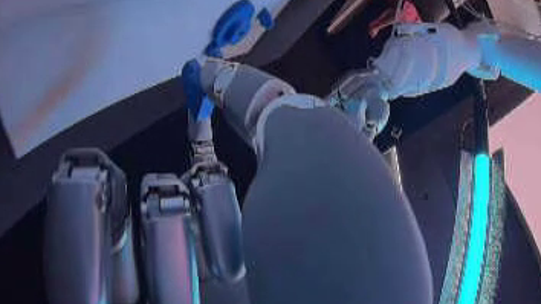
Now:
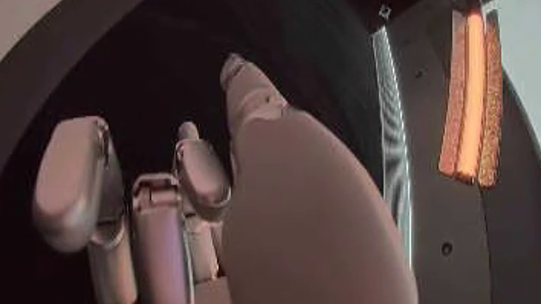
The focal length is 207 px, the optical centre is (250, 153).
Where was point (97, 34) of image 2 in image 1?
[140, 126]
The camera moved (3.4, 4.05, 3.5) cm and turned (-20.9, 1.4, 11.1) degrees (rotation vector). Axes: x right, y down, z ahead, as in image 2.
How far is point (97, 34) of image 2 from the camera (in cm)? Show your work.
Match in image 1: (140, 126)
Lens distortion: too large to triangulate
Depth ≈ 24.7 cm
